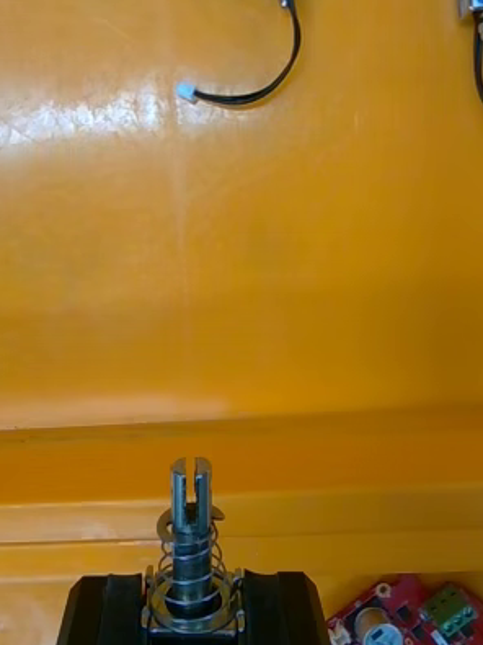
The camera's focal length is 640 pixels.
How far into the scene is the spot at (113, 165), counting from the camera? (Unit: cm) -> The spot at (113, 165) sits about 26.1 cm away.
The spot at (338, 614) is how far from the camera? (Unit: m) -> Approximately 0.284 m.
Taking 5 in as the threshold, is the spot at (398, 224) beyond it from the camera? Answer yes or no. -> Yes
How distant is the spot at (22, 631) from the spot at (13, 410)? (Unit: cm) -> 10.7 cm
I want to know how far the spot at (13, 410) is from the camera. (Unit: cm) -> About 28.0 cm from the camera.
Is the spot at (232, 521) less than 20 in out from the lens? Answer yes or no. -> Yes
